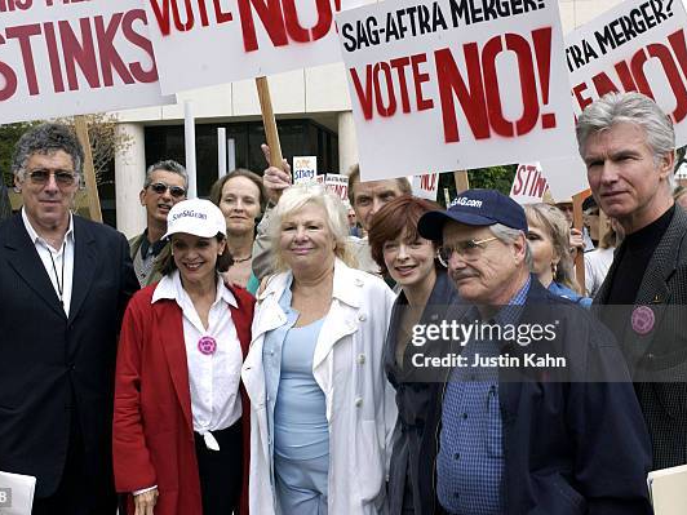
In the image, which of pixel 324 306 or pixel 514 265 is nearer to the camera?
pixel 514 265

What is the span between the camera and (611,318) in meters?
2.95

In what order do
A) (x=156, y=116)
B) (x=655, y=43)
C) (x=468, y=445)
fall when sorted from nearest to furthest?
(x=468, y=445), (x=655, y=43), (x=156, y=116)

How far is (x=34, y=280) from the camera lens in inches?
142

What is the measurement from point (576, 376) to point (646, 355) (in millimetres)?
344

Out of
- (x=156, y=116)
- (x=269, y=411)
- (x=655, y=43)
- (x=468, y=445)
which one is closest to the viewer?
(x=468, y=445)

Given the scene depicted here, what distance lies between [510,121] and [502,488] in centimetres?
210

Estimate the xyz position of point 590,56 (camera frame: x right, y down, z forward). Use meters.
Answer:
(1.28, -1.04, 4.90)

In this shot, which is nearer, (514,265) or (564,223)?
(514,265)

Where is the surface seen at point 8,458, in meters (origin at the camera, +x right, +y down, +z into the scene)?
(-1.28, 0.77, 3.58)

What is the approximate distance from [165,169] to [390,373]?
8.11 ft

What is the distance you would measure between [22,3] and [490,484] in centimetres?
342

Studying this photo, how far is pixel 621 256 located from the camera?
3029mm

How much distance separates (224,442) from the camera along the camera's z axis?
12.2 ft

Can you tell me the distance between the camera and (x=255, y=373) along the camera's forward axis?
356 cm

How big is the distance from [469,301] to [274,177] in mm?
1791

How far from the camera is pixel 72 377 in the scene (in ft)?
12.0

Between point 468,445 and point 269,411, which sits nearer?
point 468,445

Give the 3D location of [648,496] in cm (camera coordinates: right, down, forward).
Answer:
(80, 62, 247)

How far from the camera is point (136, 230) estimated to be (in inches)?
1196

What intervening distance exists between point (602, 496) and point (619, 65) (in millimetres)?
2895

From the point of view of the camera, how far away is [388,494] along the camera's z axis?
3600mm

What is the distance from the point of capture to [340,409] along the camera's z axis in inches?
139
